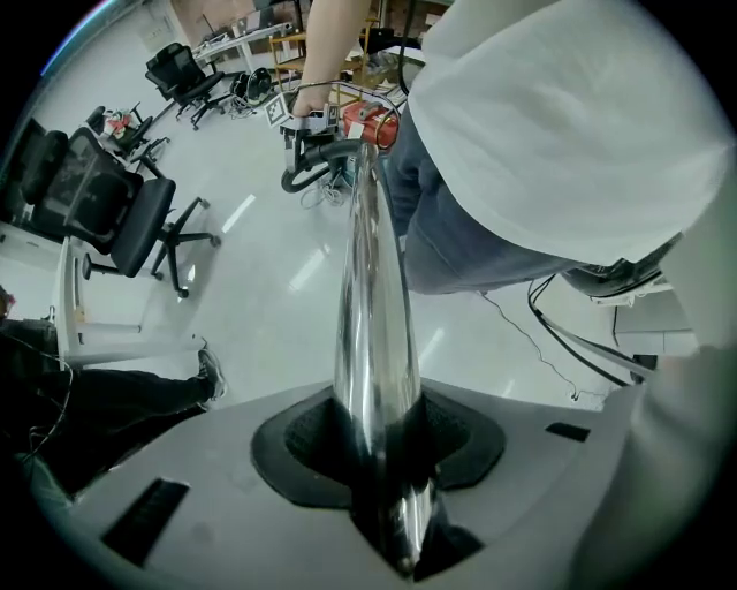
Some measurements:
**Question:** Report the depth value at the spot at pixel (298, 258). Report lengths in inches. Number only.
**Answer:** 34

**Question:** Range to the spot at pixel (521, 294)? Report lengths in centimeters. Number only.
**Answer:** 91

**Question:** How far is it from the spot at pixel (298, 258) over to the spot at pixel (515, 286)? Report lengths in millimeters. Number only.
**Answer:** 1273

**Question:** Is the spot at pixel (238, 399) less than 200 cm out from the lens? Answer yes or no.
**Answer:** yes

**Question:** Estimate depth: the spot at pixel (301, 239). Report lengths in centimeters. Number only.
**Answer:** 87

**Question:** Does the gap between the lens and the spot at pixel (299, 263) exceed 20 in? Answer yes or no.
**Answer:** yes

